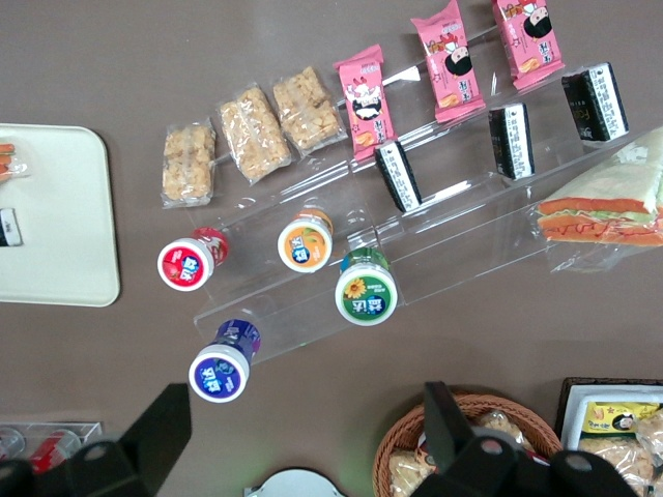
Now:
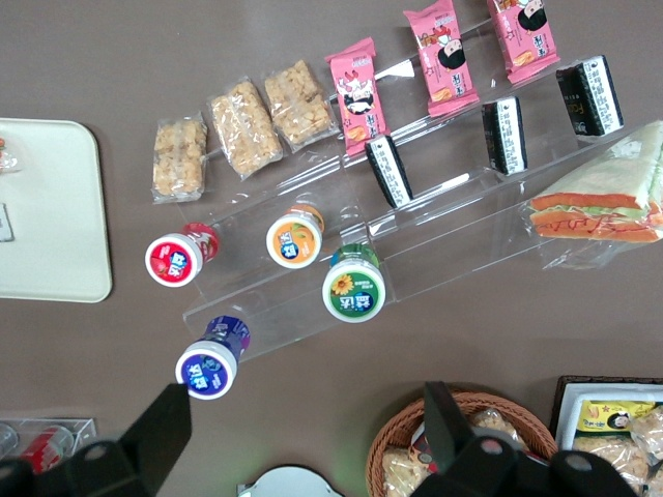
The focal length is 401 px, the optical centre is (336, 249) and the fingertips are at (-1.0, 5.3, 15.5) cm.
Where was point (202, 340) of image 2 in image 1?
[215, 343]
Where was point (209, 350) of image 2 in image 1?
[222, 353]
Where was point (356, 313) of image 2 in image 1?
[369, 316]
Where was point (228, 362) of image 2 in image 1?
[241, 366]
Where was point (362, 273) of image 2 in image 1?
[374, 277]
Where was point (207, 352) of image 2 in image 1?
[221, 355]
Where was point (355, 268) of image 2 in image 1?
[367, 272]
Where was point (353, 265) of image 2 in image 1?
[365, 269]
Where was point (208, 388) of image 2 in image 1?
[221, 391]
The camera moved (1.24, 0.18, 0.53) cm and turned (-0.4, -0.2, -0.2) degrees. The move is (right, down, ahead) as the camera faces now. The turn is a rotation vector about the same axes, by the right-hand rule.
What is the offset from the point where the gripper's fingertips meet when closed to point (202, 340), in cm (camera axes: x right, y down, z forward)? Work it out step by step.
Same point in image 1: (215, 343)
Lens distortion: small
With the camera's turn undone = (215, 343) rotated by (0.4, 0.2, 0.2) degrees = (216, 340)
Shift in x = 216 - 202 = 14 px
Pixels from centre = 216 - 336 = -120 px
Depth = (focal length * move right - pixels from centre * move ahead) / shift = (401 * 1.24 - (-120) * 0.53) / 14 = (497.24 - (-63.6)) / 14 = 560.84 / 14 = 40.1 cm
Right of the camera = (x - centre x) * depth / focal length = (202 - 336) * 40.1 / 401 = -13.4 cm
Down from the camera = (y - centre y) * depth / focal length = (340 - 249) * 40.1 / 401 = 9.1 cm
From the fingertips = (right, down, depth) - fingertips = (-13.4, 9.1, 40.1) - (-1.0, 5.3, 15.5) = (-12.4, 3.8, 24.6) cm
Between the fingers? no
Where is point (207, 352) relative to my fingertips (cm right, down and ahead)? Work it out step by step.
Same point in image 1: (221, 355)
Lens distortion: small
With the camera's turn undone = (221, 355) rotated by (0.4, 0.2, 0.2) degrees = (222, 352)
Shift in x = 222 - 207 = 15 px
Pixels from centre = 222 - 336 = -114 px
Depth = (focal length * move right - pixels from centre * move ahead) / shift = (401 * 1.24 - (-114) * 0.53) / 15 = (497.24 - (-60.42)) / 15 = 557.66 / 15 = 37.2 cm
Right of the camera = (x - centre x) * depth / focal length = (207 - 336) * 37.2 / 401 = -12.0 cm
Down from the camera = (y - centre y) * depth / focal length = (352 - 249) * 37.2 / 401 = 9.6 cm
From the fingertips = (right, down, depth) - fingertips = (-12.0, 9.6, 37.2) - (-1.0, 5.3, 15.5) = (-11.0, 4.3, 21.7) cm
Between the fingers? no
